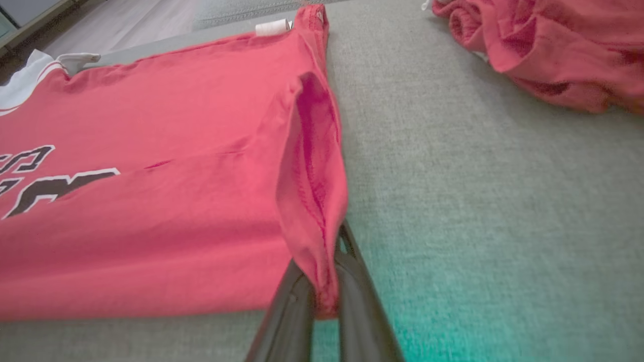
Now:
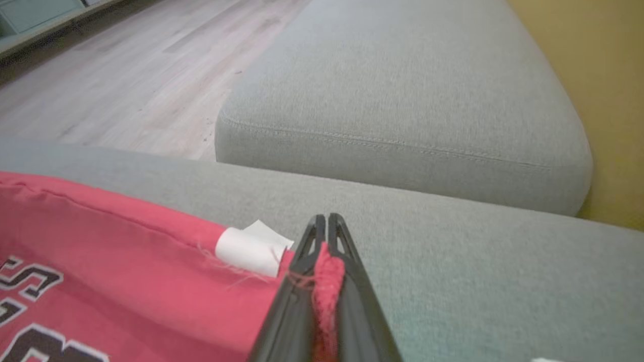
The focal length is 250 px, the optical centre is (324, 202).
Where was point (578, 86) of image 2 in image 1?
out of view
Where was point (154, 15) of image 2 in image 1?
[88, 25]
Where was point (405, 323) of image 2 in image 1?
[364, 14]
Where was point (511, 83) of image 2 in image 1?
out of view
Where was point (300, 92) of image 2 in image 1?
out of view
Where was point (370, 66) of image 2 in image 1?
out of view
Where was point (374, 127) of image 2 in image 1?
out of view
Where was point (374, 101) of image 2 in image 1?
out of view
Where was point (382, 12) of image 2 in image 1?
out of view
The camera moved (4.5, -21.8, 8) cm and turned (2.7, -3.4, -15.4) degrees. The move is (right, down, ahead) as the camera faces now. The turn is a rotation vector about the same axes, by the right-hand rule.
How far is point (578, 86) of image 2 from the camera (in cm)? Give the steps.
Same point in image 1: out of view, so can't triangulate
Depth by eye ≈ 38.9 cm
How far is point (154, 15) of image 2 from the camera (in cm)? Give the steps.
Same point in image 1: (88, 25)
Lens distortion: too large to triangulate
Depth by eye ≈ 178.3 cm
